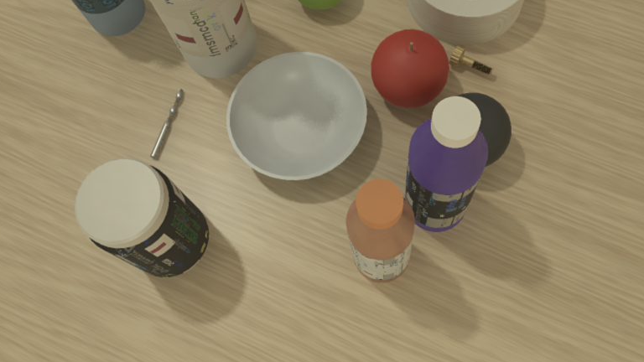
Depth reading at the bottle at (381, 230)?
40.2 cm
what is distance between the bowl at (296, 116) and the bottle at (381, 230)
21.4 cm
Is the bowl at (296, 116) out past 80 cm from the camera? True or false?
false
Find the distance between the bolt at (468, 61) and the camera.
57.5 cm
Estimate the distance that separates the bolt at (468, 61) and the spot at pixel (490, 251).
18.1 cm
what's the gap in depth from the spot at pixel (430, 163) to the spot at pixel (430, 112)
16.2 cm
